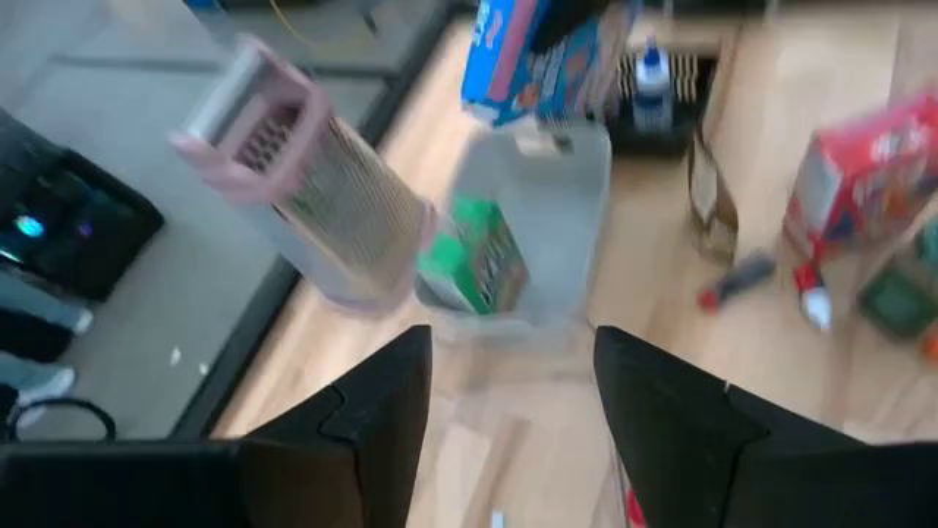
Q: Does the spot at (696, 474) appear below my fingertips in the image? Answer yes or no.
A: Yes.
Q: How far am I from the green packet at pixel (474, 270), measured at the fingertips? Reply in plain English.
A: Straight-line range from the fingertips to the green packet at pixel (474, 270): 258 millimeters.
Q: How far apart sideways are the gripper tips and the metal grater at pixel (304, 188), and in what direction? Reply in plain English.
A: The left/right gap between the gripper fingers and the metal grater at pixel (304, 188) measures 148 millimeters left.
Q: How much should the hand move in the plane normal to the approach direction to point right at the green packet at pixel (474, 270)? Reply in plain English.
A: In the end effector's frame, pointing the fingers straight at the green packet at pixel (474, 270) calls for a shift of 10 millimeters left and 71 millimeters down.
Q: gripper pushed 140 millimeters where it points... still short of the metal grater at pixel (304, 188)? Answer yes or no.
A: Yes
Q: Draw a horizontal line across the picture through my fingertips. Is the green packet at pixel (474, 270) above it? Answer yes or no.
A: Yes.
